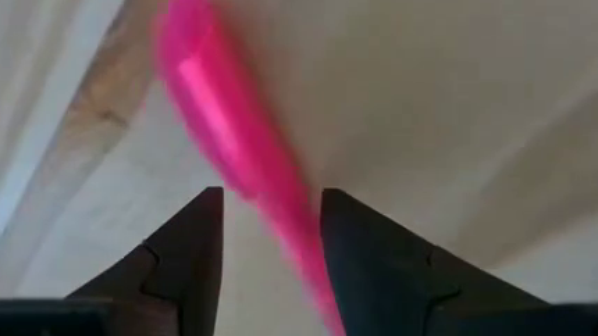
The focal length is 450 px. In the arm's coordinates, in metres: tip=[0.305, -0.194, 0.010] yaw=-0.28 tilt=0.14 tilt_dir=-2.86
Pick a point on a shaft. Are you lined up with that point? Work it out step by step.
Shaft: at (292, 227)
Spot straight below the gripper: (281, 199)
Offset right in the picture ≈ 0.002 m
Offset up in the picture ≈ -0.009 m
Picture right, in the arm's axes = (cos(yaw), sin(yaw)) = (cos(-0.28), sin(-0.28)) = (0.961, -0.276)
Picture up, in the arm's axes = (-sin(yaw), cos(yaw)) = (0.276, 0.961)
Move = offset right × picture right + offset up × picture up = 0.002 × (0.961, -0.276) + (-0.009) × (0.276, 0.961) = (-0.001, -0.009) m
Goal = tip + move = (0.305, -0.194) + (-0.001, -0.009) = (0.304, -0.203) m
Distance to move = √((-0.001)² + (-0.009)²) = 0.009 m
Lined up (within 0.02 m)? 0.009 < 0.02, so yes
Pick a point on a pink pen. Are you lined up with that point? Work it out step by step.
Pink pen: at (213, 118)
Spot straight below the gripper: (281, 199)
Offset right in the picture ≈ -0.017 m
Offset up in the picture ≈ 0.023 m
Picture right, in the arm's axes = (cos(yaw), sin(yaw)) = (cos(-0.28), sin(-0.28)) = (0.961, -0.276)
Picture up, in the arm's axes = (-sin(yaw), cos(yaw)) = (0.276, 0.961)
Move = offset right × picture right + offset up × picture up = -0.017 × (0.961, -0.276) + 0.023 × (0.276, 0.961) = (-0.010, 0.027) m
Goal = tip + move = (0.305, -0.194) + (-0.010, 0.027) = (0.295, -0.167) m
Distance to move = √((-0.010)² + 0.027²) = 0.029 m
Lined up (within 0.02 m)? 0.029 ≥ 0.02, so no
